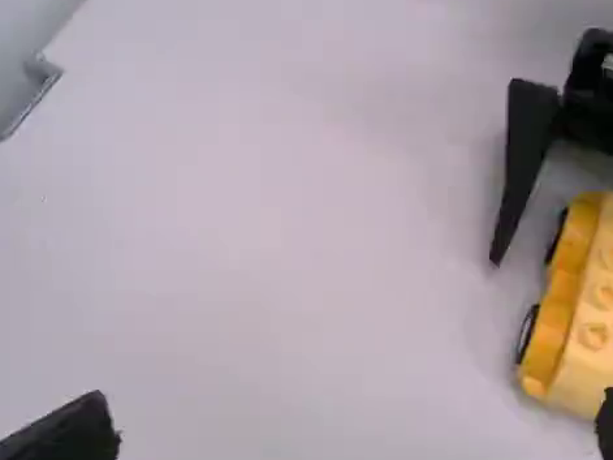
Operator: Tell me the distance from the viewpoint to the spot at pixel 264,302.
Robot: about 0.252 m
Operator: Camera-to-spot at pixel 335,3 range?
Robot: about 0.331 m
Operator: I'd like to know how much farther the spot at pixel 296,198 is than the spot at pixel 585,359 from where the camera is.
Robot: about 0.102 m
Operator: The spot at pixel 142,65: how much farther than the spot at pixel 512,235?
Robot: about 0.129 m
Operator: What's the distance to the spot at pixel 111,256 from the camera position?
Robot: about 0.284 m
